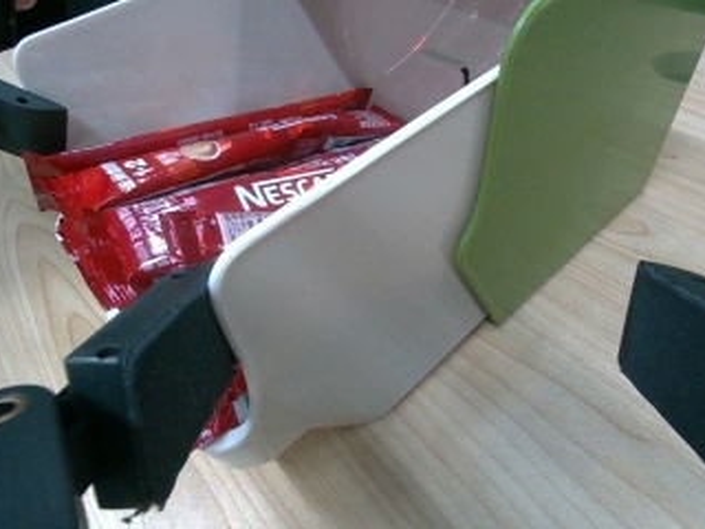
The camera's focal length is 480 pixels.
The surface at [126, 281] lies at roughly 0.149 m from the camera.
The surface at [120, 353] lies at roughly 0.062 m from the camera.
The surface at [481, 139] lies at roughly 0.115 m from the camera.
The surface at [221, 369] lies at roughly 0.085 m from the camera.
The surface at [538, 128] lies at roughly 0.125 m from the camera.
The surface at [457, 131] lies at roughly 0.103 m from the camera.
